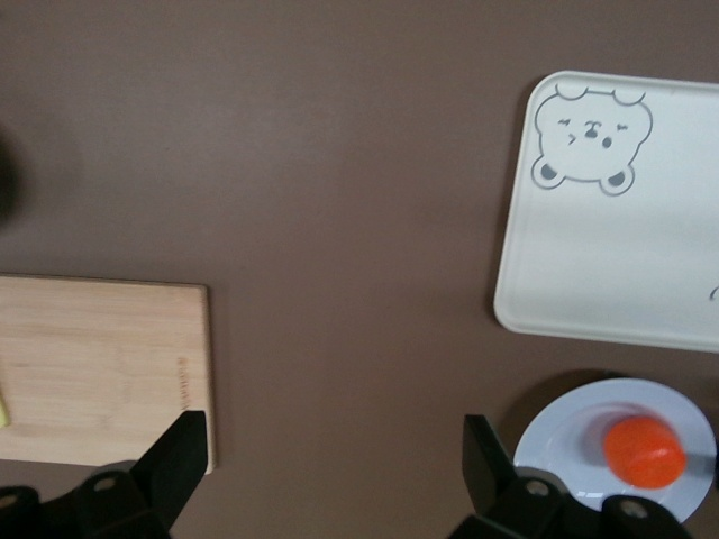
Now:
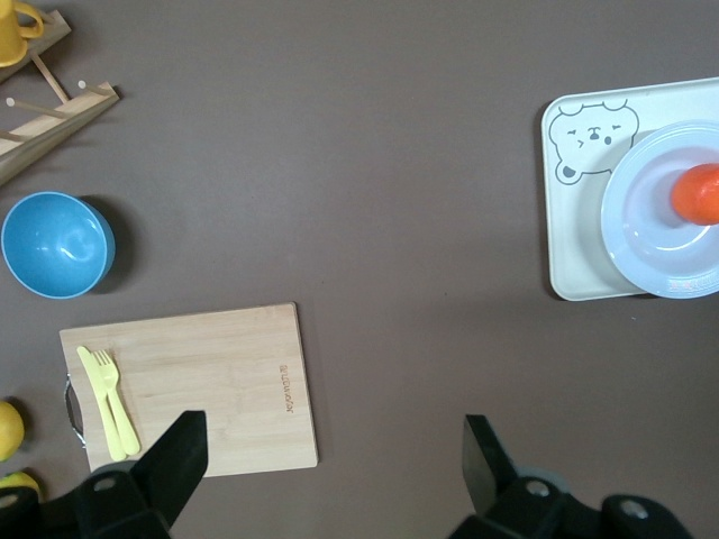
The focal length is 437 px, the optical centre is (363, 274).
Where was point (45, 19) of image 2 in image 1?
out of view
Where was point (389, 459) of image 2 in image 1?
[295, 479]
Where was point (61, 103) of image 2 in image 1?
out of view
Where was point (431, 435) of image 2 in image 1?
[347, 461]
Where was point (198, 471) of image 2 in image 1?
on the gripper
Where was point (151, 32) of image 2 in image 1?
out of view
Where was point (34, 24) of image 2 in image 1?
out of view
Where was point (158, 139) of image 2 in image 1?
[52, 52]
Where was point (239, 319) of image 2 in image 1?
[135, 296]
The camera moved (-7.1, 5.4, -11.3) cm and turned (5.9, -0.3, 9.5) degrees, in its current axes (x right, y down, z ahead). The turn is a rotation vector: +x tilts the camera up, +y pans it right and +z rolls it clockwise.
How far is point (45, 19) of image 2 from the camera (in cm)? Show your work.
Same point in image 1: out of view, so can't triangulate
Depth by eye ≈ 52.2 cm
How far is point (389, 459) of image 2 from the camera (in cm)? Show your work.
Same point in image 1: (295, 479)
Lens distortion: small
Without the rotation = (295, 479) rotated by (-5.9, 0.3, -9.5) degrees = (334, 546)
Shift in y = 546 - 459 = 87 px
Pixels from centre = 546 - 274 = 272 px
Depth = (focal length × move down - pixels from centre × move ahead) / shift = (437 × 5.4 - 272 × (-11.3)) / 87 = (2359.8 - (-3073.6)) / 87 = 5433.4 / 87 = 62.5 cm
